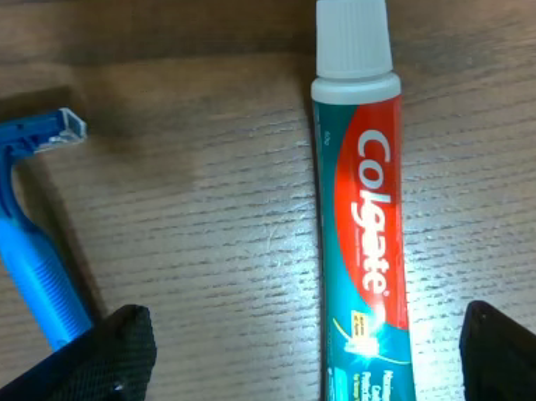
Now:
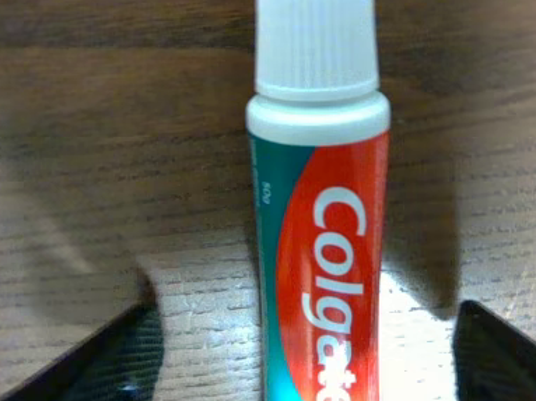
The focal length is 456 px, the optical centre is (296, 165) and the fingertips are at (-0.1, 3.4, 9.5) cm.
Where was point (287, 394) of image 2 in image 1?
[342, 279]
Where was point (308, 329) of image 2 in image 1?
[356, 228]
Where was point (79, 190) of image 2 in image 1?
[195, 152]
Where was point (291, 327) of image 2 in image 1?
[344, 228]
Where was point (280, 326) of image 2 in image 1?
[337, 228]
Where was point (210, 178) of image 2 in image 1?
[283, 139]
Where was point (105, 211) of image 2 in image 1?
[212, 166]
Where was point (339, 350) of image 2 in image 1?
[377, 243]
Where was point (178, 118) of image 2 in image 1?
[261, 99]
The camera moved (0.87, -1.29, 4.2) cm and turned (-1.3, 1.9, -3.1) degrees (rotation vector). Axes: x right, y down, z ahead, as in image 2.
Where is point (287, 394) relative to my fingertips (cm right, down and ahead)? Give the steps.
In image 1: (342, 279)
Lens distortion: small
Corrected for the turn = (342, 279) rotated by (1.3, -1.9, 3.1) degrees = (321, 270)
Shift in y = 270 - 394 = -124 px
Pixels from centre = 270 - 165 = 105 px
Depth = (focal length × move down - pixels from centre × move ahead) / shift = (456 × (-1.29) - 105 × 4.2) / (-124) = (-588.24 - 441) / (-124) = -1029.24 / (-124) = 8.3 cm
Right of the camera = (x - centre x) × depth / focal length = (287 - 296) × 8.3 / 456 = -0.2 cm
Down from the camera = (y - centre y) × depth / focal length = (394 - 165) × 8.3 / 456 = 4.2 cm
Offset = (right, down, depth) - fingertips = (-0.2, 4.2, 8.3) - (-0.1, 3.4, 9.5) = (-0.1, 0.8, -1.2) cm
Would closing now pinch that exact spot? yes
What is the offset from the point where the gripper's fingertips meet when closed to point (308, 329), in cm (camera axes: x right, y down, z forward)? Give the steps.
In image 1: (356, 228)
Lens distortion: small
Corrected for the turn = (356, 228) rotated by (1.3, -1.9, 3.1) degrees = (337, 220)
Shift in y = 220 - 329 = -109 px
Pixels from centre = 220 - 165 = 55 px
Depth = (focal length × move down - pixels from centre × move ahead) / shift = (456 × (-1.29) - 55 × 4.2) / (-109) = (-588.24 - 231) / (-109) = -819.24 / (-109) = 7.5 cm
Right of the camera = (x - centre x) × depth / focal length = (308 - 296) × 7.5 / 456 = 0.2 cm
Down from the camera = (y - centre y) × depth / focal length = (329 - 165) × 7.5 / 456 = 2.7 cm
Offset = (right, down, depth) - fingertips = (0.2, 2.7, 7.5) - (-0.1, 3.4, 9.5) = (0.3, -0.7, -2.0) cm
Would closing now pinch that exact spot? maybe
